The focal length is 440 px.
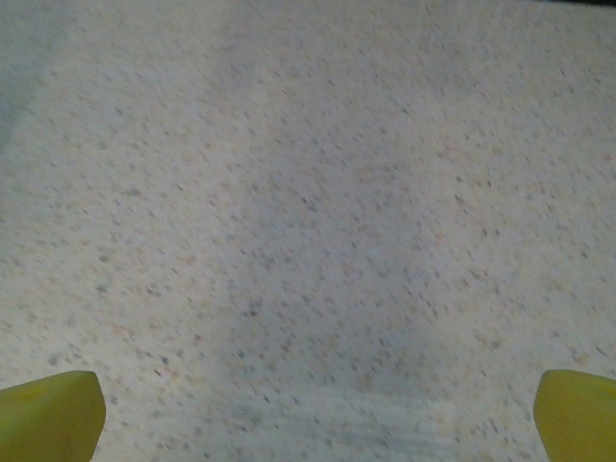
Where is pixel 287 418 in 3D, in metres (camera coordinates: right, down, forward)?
(-0.008, 0.076, 0.177)

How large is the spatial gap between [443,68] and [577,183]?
13.1cm

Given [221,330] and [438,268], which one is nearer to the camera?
[221,330]

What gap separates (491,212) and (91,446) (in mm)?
222

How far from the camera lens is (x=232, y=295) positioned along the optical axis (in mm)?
210

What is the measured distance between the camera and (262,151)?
268 mm

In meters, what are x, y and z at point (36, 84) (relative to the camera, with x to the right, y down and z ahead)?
(-0.190, -0.103, 0.303)

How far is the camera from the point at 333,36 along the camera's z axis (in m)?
0.350

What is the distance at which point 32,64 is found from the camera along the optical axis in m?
0.317

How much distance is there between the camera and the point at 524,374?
190mm

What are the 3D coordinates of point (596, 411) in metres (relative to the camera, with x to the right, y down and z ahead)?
(0.050, 0.031, 0.075)

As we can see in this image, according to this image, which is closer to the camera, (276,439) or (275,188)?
(276,439)

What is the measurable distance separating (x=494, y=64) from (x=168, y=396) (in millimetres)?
320

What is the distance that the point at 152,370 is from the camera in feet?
0.615

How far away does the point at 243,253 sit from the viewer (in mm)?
224

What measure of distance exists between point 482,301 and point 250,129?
172mm

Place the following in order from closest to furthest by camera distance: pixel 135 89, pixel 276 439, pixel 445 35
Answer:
pixel 276 439
pixel 135 89
pixel 445 35

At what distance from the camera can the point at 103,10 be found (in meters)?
0.364

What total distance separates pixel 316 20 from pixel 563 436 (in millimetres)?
356

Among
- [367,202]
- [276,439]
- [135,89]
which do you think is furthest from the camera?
[135,89]

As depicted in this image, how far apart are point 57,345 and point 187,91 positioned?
0.185m

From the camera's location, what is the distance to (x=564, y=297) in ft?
0.701

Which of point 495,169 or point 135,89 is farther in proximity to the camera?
point 135,89
